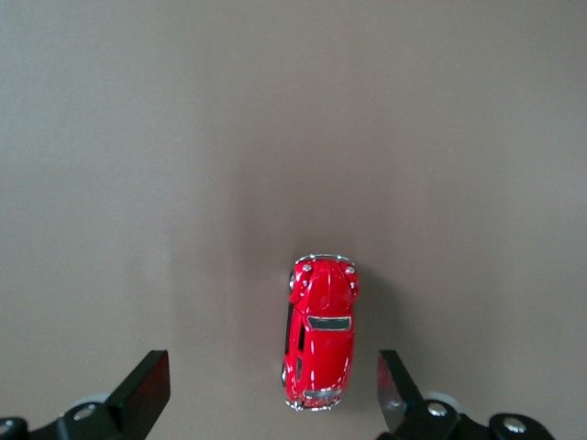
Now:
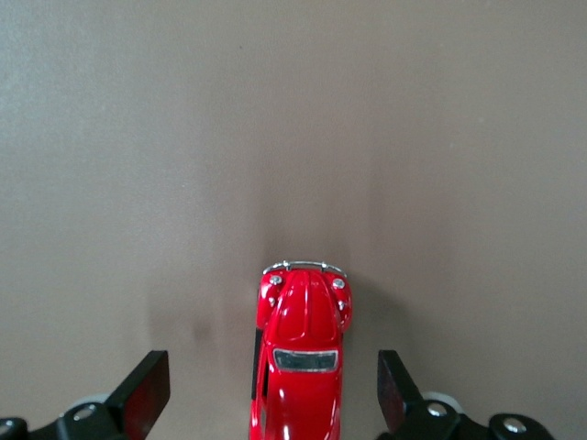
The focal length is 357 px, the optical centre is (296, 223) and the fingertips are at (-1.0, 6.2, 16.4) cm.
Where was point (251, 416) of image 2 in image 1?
[285, 366]
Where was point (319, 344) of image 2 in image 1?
[338, 312]
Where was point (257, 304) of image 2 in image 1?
[290, 285]
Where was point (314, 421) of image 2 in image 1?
[332, 366]
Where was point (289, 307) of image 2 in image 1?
[317, 287]
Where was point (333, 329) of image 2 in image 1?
[347, 302]
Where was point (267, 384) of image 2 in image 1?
[303, 340]
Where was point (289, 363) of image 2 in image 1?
[318, 325]
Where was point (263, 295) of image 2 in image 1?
[297, 279]
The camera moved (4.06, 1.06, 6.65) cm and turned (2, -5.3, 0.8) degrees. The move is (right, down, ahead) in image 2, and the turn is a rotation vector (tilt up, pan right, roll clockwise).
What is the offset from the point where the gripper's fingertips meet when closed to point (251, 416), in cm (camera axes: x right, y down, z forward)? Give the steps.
In image 1: (285, 366)
Lens distortion: small
Without the rotation = (285, 366) rotated by (-2, 5.3, -0.8) degrees = (320, 381)
Parallax in x = 320 - 251 = 69 px
Pixels from centre = 320 - 296 = 24 px
Depth = (focal length * move right - pixels from centre * move ahead) / parallax = (357 * 4.06 - 24 * 6.65) / 69 = (1449.42 - 159.6) / 69 = 1289.82 / 69 = 18.7 cm
Right of the camera = (x - centre x) * depth / focal length = (251 - 296) * 18.7 / 357 = -2.4 cm
Down from the camera = (y - centre y) * depth / focal length = (416 - 223) * 18.7 / 357 = 10.1 cm
Offset = (right, down, depth) - fingertips = (-2.4, 10.1, 18.7) - (-1.0, 6.2, 16.4) = (-1.4, 3.9, 2.3) cm
Between the fingers? no
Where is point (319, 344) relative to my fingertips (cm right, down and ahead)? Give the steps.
In image 1: (338, 312)
Lens distortion: small
Without the rotation = (338, 312) rotated by (-2, 5.3, -0.8) degrees = (374, 326)
Parallax in x = 374 - 319 = 55 px
Pixels from centre = 374 - 296 = 78 px
Depth = (focal length * move right - pixels from centre * move ahead) / parallax = (357 * 4.06 - 78 * 6.65) / 55 = (1449.42 - 518.7) / 55 = 930.72 / 55 = 16.9 cm
Right of the camera = (x - centre x) * depth / focal length = (319 - 296) * 16.9 / 357 = 1.1 cm
Down from the camera = (y - centre y) * depth / focal length = (344 - 223) * 16.9 / 357 = 5.7 cm
Offset = (right, down, depth) - fingertips = (1.1, 5.7, 16.9) - (-1.0, 6.2, 16.4) = (2.1, -0.5, 0.5) cm
Between the fingers? maybe
